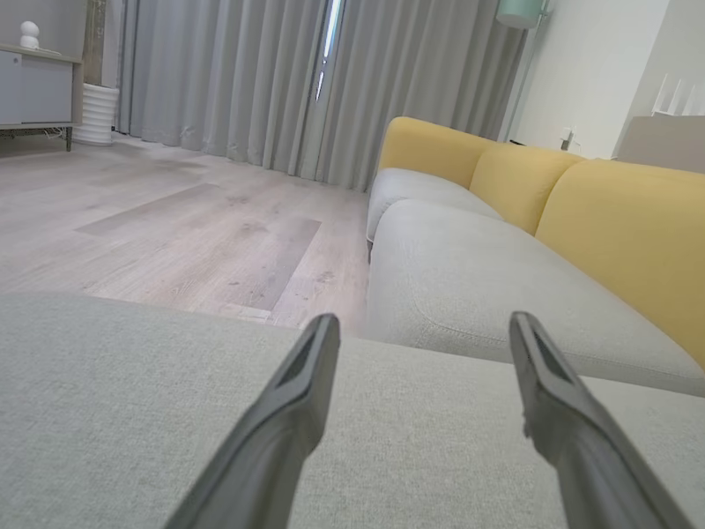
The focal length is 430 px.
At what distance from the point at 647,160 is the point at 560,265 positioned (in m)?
0.850

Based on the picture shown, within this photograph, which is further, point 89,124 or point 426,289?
point 89,124

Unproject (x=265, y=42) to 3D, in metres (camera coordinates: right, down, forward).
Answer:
(-0.642, -1.678, 3.479)

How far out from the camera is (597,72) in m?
2.029

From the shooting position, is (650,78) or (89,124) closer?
(650,78)

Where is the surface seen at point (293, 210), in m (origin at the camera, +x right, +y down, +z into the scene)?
(-0.321, -0.304, 2.541)

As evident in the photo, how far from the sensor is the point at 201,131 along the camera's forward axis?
3.695 m

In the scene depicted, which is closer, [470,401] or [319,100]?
[470,401]

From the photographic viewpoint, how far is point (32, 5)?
2590 millimetres

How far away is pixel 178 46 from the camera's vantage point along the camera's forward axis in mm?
3526

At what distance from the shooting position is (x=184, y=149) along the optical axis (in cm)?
373.4

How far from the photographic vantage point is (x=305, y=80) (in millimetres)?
3543

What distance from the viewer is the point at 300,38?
346.2cm

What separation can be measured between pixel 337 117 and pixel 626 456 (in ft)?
12.277

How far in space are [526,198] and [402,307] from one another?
4.209 feet

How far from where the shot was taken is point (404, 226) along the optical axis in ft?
3.885

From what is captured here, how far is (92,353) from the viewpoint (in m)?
0.339

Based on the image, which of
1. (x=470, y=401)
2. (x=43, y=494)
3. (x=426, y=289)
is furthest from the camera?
(x=426, y=289)

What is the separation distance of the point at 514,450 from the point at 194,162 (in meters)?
3.335

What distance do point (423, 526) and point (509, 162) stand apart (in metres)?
2.127

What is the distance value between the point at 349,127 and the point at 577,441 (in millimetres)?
3729

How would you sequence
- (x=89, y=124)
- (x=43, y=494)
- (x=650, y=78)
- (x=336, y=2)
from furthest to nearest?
(x=336, y=2), (x=89, y=124), (x=650, y=78), (x=43, y=494)

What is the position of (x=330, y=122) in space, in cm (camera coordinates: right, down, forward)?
(-16.1, -114.6, 361.4)
